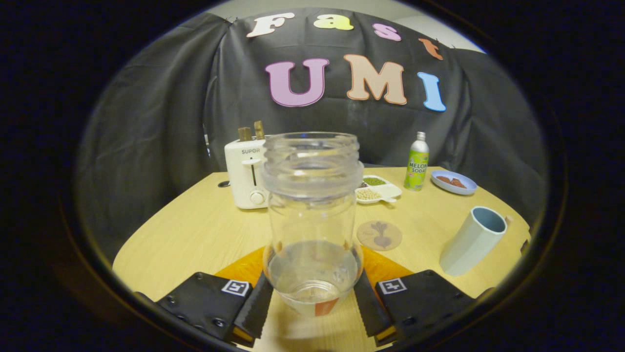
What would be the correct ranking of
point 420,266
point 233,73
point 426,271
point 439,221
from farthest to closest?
point 233,73 → point 439,221 → point 420,266 → point 426,271

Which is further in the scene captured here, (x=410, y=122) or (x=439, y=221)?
(x=410, y=122)

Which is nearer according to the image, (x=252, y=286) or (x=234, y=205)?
(x=252, y=286)

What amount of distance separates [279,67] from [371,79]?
1.504ft

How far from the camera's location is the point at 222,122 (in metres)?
0.608

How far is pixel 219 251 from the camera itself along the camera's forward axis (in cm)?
20.2

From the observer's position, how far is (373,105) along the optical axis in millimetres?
670

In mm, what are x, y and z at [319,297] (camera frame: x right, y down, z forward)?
(1, 82, 75)

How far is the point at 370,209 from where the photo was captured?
33.2 cm

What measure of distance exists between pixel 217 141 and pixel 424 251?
87.0 cm

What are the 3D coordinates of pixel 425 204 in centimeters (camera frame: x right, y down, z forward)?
(28.3, 6.5, 34.8)

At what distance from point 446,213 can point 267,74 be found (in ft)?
3.042

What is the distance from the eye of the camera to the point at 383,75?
1.949 feet

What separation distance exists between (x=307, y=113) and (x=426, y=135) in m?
0.678

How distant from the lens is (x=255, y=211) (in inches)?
12.42

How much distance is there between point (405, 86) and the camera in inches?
24.32

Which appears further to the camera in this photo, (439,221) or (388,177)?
(388,177)

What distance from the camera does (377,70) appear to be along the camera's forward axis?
1.914ft

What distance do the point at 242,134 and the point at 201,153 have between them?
417 millimetres

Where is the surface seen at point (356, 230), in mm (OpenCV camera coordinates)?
(70, 98, 267)

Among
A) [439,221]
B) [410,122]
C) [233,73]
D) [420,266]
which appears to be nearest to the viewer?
[420,266]

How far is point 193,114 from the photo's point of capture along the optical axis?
0.460 metres

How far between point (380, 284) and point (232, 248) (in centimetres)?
23.4
